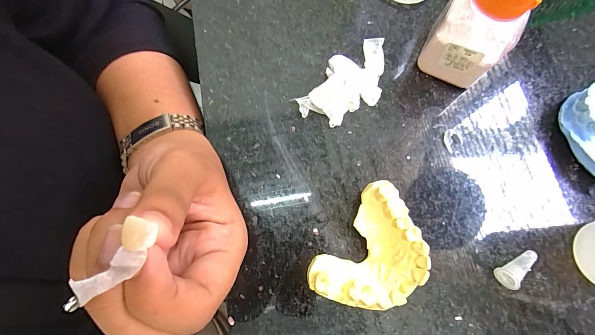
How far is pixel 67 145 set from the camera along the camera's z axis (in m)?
0.173

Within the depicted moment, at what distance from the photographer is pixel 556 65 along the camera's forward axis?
21.2 centimetres

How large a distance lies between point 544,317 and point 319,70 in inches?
7.96

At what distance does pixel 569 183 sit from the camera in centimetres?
19.3

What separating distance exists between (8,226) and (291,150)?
6.06 inches

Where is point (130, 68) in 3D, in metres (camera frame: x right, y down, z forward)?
(-0.121, -0.072, 0.221)

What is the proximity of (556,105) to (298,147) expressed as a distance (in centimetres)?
17.7

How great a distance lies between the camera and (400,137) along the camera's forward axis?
201mm

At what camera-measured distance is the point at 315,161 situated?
196mm

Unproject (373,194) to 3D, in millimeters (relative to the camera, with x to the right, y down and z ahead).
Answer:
(43, 15, 170)

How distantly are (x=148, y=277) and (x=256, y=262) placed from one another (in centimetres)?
9.8

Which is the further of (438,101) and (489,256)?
(438,101)

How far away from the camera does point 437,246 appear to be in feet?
0.603

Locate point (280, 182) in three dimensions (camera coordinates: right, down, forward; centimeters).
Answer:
(-1.1, 0.9, 19.3)

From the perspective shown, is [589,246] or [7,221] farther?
[589,246]

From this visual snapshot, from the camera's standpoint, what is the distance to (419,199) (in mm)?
191

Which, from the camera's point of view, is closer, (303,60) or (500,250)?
(500,250)

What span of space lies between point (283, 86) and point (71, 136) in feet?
0.432

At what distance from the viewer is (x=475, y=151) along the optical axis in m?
0.199

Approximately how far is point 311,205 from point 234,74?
4.13 inches

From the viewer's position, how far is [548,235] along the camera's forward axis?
18.5 cm
